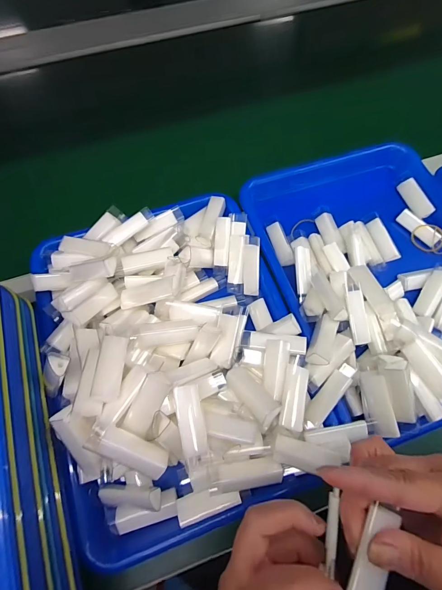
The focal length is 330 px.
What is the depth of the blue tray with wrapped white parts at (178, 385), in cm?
32.0
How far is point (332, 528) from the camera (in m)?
0.196
